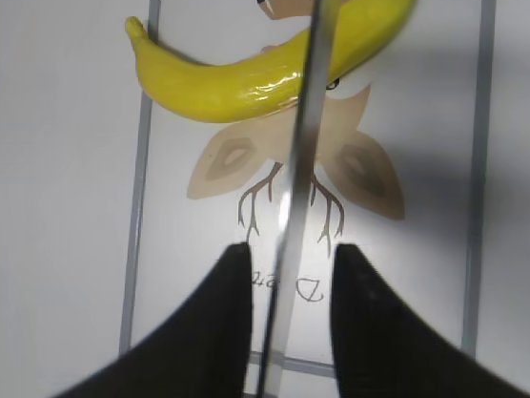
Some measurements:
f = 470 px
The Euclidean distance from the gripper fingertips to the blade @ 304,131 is 0.184 metres.
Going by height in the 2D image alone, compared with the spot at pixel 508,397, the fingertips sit higher.
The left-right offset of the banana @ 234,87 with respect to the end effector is 0.032 metres left.
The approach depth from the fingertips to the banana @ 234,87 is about 0.169 metres.
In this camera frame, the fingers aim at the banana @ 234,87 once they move up.
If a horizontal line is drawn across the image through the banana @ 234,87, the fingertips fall below it.
